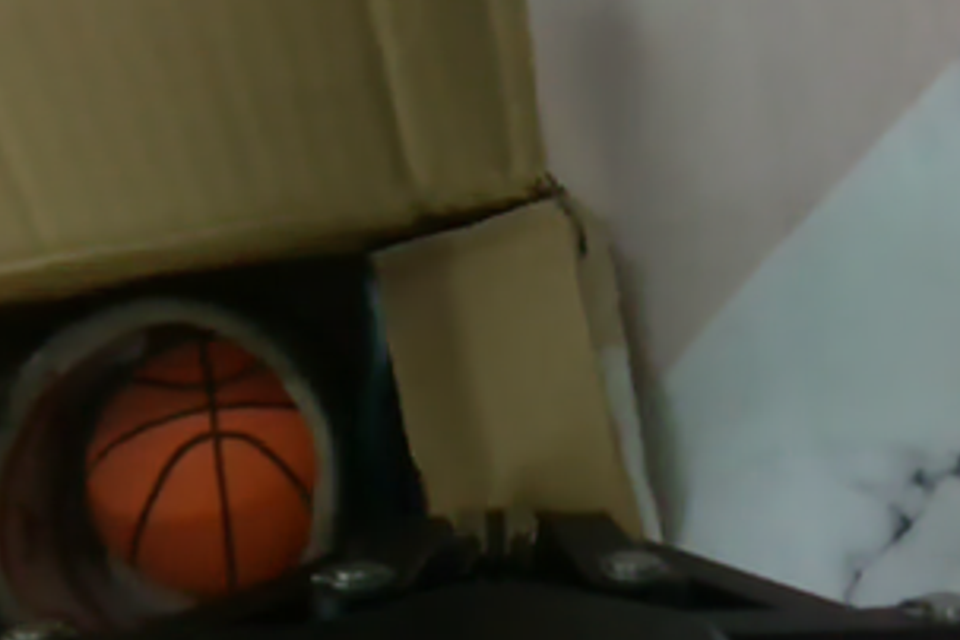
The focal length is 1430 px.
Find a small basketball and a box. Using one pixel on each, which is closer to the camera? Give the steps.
Small basketball: at (201, 457), depth ≈ 32.8 cm
Box: at (213, 102), depth ≈ 23.7 cm
Compare the depths: 23.7 < 32.8
Closer: box
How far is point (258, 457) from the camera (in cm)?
32.8
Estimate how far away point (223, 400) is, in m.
0.332
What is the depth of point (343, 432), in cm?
33.0
